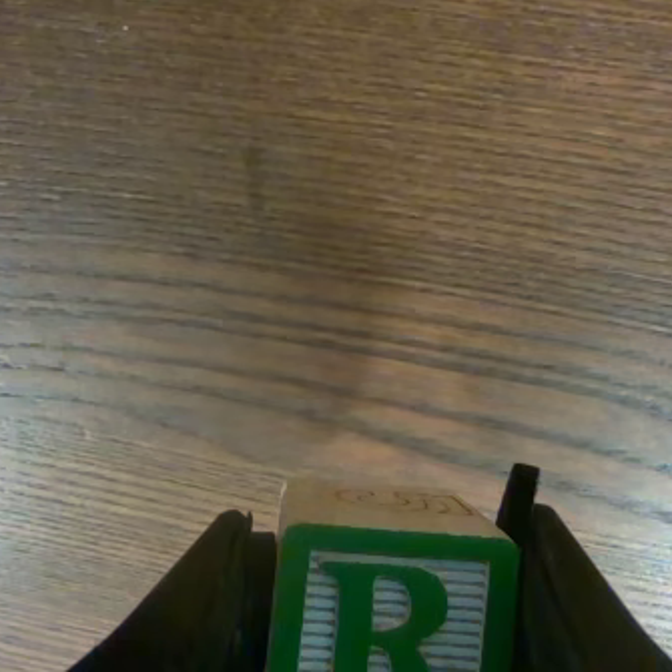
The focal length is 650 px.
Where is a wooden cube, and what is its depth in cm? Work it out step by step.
Position in the image: (398, 562)
Opposite edges: (277, 574), (517, 594)
Apparent span = sqrt((517 - 277)^2 + (594 - 574)^2) = 241 px
Physical span: about 2.7 cm
Depth = focal length * physical span / apparent span = 650 * 2.7 / 241 = 7.3 cm
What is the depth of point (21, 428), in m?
0.144
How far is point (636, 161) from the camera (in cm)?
11.9
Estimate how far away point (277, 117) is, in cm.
12.3
